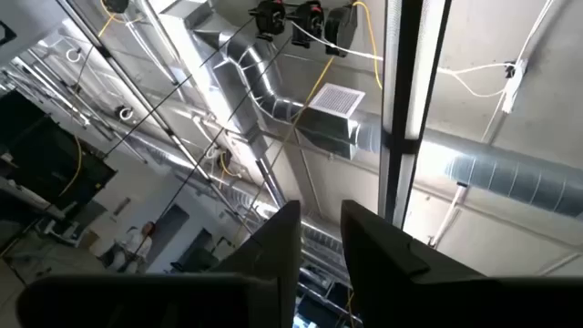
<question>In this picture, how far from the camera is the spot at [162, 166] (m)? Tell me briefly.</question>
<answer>Estimated at 3.54 m.</answer>
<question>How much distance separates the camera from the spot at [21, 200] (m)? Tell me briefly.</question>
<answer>Close to 2.65 m.</answer>
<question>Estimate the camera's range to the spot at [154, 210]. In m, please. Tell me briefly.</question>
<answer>3.36 m, roughly.</answer>
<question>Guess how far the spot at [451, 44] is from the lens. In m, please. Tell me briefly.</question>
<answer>1.01 m from the camera.</answer>
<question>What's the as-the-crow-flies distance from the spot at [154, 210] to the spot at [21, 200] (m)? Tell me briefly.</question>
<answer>Around 1.15 m, point to point.</answer>
